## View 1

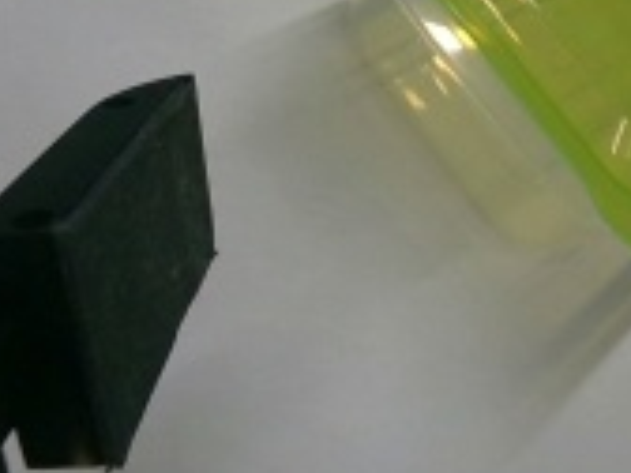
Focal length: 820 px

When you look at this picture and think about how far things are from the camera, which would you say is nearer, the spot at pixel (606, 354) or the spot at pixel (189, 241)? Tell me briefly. The spot at pixel (189, 241).
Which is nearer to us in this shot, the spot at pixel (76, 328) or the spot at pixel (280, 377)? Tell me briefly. The spot at pixel (76, 328) is closest.
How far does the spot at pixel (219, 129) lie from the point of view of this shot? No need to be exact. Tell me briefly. The camera is 19 cm from the spot at pixel (219, 129).
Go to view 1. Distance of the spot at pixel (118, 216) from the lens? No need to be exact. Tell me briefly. That's 8 cm.
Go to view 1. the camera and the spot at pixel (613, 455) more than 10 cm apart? yes
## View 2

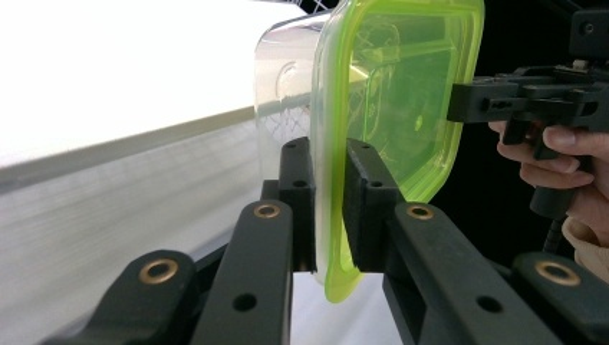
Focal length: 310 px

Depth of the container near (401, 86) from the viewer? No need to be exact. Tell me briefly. It's roughly 19 cm from the lens.
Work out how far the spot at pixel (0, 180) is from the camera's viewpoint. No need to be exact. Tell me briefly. Roughly 29 cm from the viewpoint.
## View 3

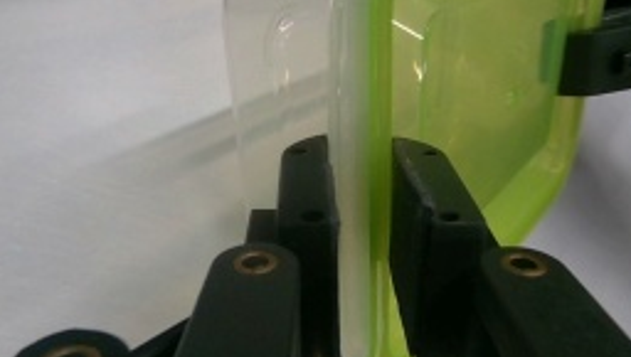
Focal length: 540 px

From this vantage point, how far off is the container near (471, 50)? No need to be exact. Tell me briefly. The container near (471, 50) sits about 18 cm away.
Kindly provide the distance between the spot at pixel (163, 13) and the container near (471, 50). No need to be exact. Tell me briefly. They're about 10 cm apart.
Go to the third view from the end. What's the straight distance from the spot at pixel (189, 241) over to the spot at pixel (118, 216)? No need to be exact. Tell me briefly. roughly 2 cm
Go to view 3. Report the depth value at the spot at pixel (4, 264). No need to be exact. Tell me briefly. I'd estimate 12 cm.
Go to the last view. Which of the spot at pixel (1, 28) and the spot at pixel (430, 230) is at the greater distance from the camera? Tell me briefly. The spot at pixel (1, 28) is further.
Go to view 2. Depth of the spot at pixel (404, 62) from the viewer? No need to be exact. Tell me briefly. About 18 cm from the camera.
